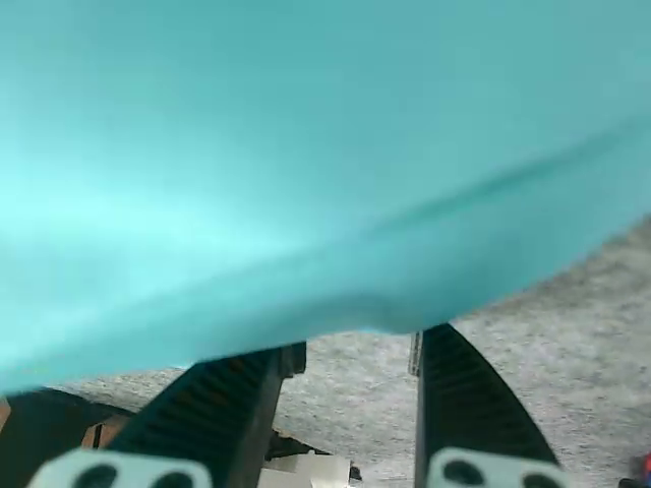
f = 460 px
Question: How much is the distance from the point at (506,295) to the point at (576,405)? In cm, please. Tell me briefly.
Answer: Roughly 8.2 cm in a straight line.

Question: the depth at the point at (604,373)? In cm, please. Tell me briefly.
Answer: The camera is 13.8 cm from the point at (604,373).

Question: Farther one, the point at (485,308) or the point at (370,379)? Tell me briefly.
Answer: The farther one is the point at (370,379).

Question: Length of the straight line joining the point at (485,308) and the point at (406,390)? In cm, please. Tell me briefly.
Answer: Straight line: 6.9 cm.

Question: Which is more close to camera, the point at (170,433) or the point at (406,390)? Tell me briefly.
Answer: That would be the point at (170,433).

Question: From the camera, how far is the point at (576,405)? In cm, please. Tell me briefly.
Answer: It's 16.1 cm away.

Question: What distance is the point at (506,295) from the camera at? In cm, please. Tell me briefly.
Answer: I'd estimate 10.8 cm.

